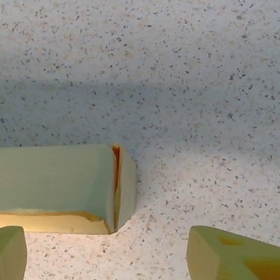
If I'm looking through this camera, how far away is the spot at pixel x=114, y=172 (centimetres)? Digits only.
15.3

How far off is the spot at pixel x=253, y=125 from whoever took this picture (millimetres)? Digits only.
248

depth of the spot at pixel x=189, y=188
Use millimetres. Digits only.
243

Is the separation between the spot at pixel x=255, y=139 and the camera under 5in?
No.

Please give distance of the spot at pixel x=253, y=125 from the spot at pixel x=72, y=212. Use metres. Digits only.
0.173

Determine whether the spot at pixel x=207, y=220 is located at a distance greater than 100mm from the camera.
Yes.

